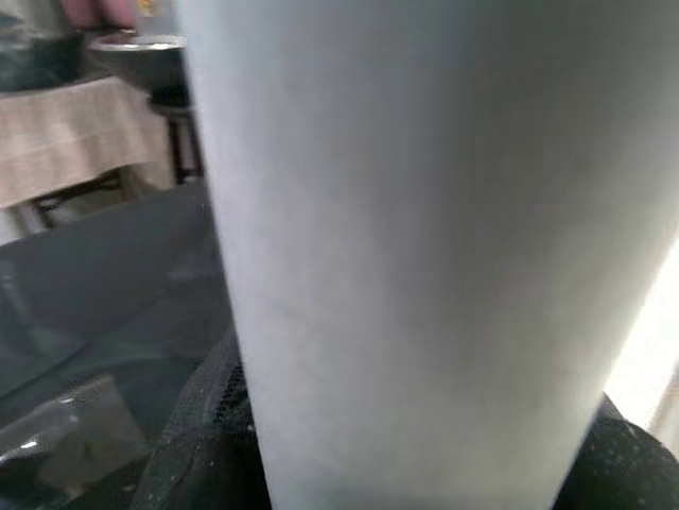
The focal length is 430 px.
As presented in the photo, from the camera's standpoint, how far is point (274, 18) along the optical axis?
38mm

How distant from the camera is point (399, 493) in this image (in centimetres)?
6.1

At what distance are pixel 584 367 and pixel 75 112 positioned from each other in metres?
0.974

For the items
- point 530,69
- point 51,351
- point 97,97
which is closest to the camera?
point 530,69

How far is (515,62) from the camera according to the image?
36 mm

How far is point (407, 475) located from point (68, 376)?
0.726ft

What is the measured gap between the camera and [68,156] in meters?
0.840

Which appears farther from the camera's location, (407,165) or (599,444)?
(599,444)

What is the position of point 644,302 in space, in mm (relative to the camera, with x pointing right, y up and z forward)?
(39, -7, 54)

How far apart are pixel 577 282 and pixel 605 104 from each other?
1.8 cm

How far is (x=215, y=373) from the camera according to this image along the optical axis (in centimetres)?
6.5

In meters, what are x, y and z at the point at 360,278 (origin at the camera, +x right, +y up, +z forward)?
(0.002, -0.003, 0.047)

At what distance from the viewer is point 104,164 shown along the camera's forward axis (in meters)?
0.888

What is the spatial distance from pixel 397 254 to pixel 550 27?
2.4 cm

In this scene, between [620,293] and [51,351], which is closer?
[620,293]

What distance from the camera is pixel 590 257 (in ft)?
0.147

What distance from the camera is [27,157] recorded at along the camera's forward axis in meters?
0.798

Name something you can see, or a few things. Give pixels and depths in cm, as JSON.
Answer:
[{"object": "leg", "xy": [425, 234], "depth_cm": 4.3}]
